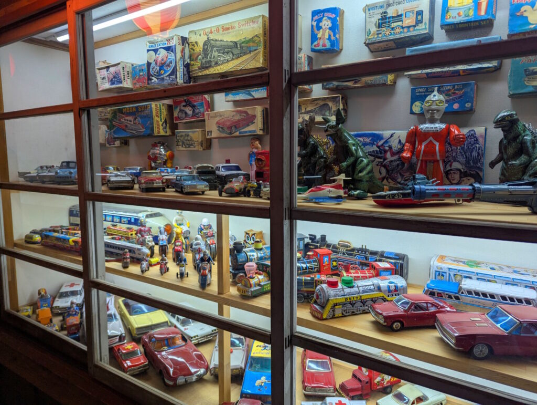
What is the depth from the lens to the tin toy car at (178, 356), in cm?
140.5
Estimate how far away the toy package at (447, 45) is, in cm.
109.5
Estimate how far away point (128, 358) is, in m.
1.40
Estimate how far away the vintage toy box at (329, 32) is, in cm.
130.0
